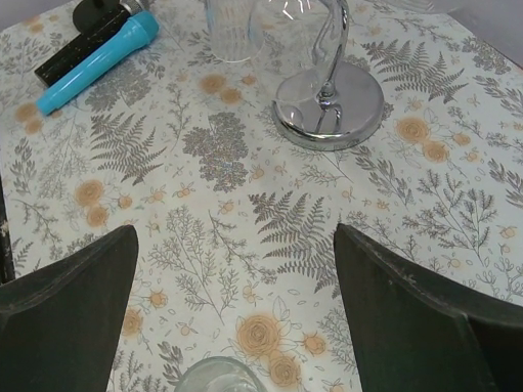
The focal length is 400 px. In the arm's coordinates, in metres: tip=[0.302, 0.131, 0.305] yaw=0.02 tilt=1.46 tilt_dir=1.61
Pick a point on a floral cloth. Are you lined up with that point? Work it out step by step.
Floral cloth: pixel (169, 149)
Spot straight below the gripper: (279, 366)
Gap right in the picture: about -0.136 m
Gap up in the picture: about 0.274 m
Picture right, in the arm's axes = (cos(yaw), sin(yaw)) = (cos(0.02), sin(0.02)) = (1.000, 0.020)
Picture up, in the arm's axes = (-sin(yaw), cos(yaw)) = (-0.020, 1.000)
Move = gap right * picture right + gap up * picture up = -0.136 * (1.000, 0.020) + 0.274 * (-0.020, 1.000) = (-0.141, 0.271) m
New position = tip + move = (0.302, 0.131) + (-0.141, 0.271) = (0.161, 0.402) m
Distance to move = sqrt((-0.141)^2 + 0.271^2) = 0.305 m
Lined up (within 0.02 m)? 0.305 >= 0.02, so no
